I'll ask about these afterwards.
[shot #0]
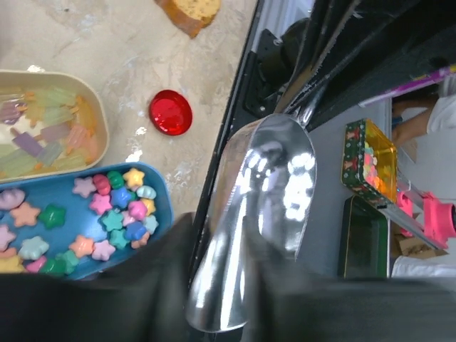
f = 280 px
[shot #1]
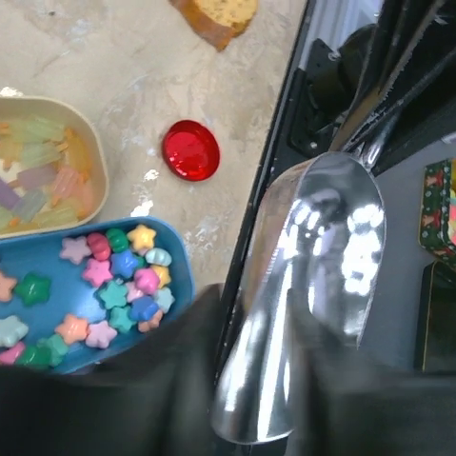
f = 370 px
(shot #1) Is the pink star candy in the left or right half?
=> left
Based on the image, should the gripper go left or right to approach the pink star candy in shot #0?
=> left
